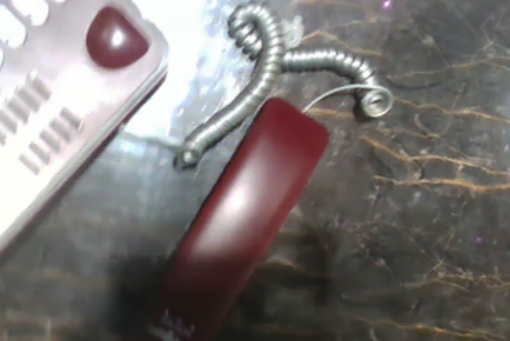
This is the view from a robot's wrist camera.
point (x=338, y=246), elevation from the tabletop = 0 millimetres
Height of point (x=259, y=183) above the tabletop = 29 millimetres
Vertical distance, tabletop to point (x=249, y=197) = 30 millimetres
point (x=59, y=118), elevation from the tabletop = 38 millimetres
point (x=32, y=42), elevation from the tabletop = 39 millimetres
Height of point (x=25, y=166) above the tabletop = 44 millimetres
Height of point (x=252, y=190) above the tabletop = 30 millimetres
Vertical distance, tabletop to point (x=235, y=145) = 0 millimetres
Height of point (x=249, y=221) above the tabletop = 31 millimetres
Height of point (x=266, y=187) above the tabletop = 29 millimetres
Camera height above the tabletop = 413 millimetres
